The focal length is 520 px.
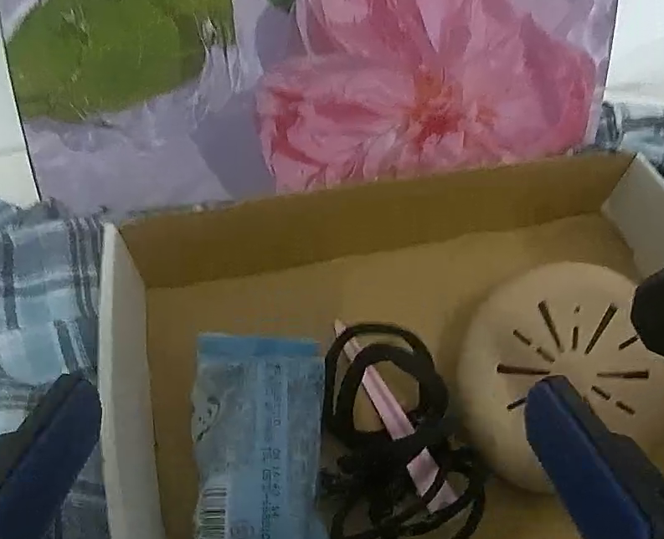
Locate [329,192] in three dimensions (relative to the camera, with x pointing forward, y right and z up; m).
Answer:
(0.184, -0.001, 0.028)

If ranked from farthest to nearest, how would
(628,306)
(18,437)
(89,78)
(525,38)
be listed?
(525,38) → (89,78) → (628,306) → (18,437)

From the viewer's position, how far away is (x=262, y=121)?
0.712 ft

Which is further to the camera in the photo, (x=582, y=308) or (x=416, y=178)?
(x=416, y=178)

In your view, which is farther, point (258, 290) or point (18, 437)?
point (258, 290)

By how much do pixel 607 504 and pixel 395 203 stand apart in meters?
0.142

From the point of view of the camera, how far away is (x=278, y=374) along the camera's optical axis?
0.152m

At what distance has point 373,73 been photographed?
213 millimetres

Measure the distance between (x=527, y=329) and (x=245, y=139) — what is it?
0.142 metres

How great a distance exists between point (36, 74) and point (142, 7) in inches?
2.17

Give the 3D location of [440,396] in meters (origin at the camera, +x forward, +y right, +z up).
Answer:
(0.158, 0.035, -0.041)

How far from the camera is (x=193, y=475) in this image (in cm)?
15.4

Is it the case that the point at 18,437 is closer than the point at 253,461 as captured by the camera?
Yes

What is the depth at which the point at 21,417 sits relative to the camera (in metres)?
0.158

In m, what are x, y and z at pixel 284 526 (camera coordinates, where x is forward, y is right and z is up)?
(0.123, -0.012, -0.068)

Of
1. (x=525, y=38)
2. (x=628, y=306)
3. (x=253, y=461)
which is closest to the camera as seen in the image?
(x=253, y=461)

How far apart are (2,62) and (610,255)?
0.330 meters

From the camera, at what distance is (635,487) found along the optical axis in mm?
70

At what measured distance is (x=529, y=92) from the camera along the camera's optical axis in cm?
23.3

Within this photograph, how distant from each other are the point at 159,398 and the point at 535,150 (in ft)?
0.713

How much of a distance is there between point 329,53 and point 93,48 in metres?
0.100

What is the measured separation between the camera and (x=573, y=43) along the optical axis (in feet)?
0.724

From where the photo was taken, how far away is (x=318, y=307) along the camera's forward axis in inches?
7.73
